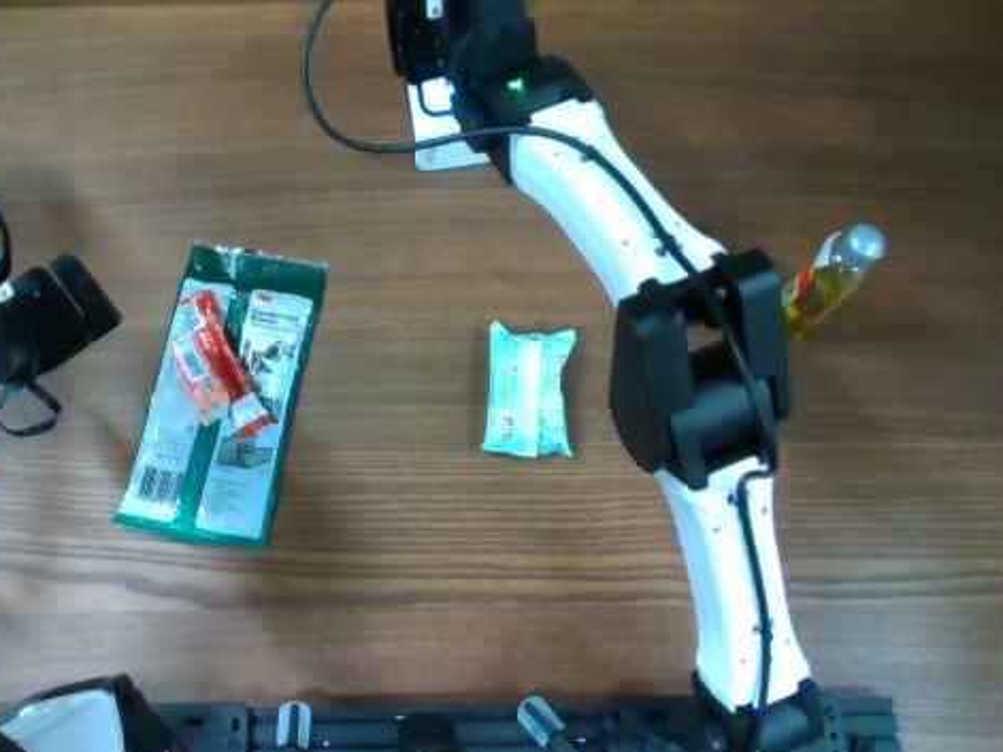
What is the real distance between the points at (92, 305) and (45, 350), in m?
0.05
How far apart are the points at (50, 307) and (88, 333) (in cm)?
3.3
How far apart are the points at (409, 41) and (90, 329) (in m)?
0.36
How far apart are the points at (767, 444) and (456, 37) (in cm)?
37.2
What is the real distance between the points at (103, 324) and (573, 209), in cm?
35.6
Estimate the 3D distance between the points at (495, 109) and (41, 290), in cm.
35.2
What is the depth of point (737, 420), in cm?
59.2
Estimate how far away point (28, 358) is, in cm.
67.2
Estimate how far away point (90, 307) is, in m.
0.73
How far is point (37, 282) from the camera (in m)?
0.71
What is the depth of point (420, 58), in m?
0.84
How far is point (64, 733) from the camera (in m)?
0.60
